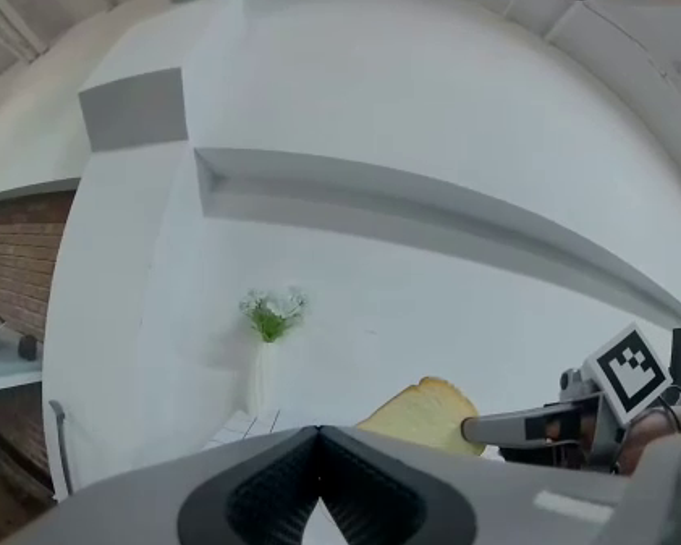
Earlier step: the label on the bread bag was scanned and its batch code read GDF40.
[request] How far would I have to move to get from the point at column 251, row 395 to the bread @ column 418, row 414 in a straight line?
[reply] The 3D distance between the point at column 251, row 395 and the bread @ column 418, row 414 comes to 50.2 centimetres.
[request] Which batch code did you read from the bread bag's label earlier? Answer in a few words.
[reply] Batch code GDF40
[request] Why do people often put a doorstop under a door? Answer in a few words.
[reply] To keep it from moving
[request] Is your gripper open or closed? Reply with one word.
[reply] Closed
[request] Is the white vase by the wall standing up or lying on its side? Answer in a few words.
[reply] Standing upright
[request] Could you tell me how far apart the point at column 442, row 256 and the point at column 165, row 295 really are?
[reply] From the point at column 442, row 256 to the point at column 165, row 295 it is 85.0 centimetres.
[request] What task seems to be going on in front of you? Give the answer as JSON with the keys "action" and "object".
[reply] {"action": "handling with a second gripper", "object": "slice of bread"}
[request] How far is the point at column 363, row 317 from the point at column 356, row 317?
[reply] Straight-line distance, the point at column 363, row 317 to the point at column 356, row 317: 2.0 centimetres.
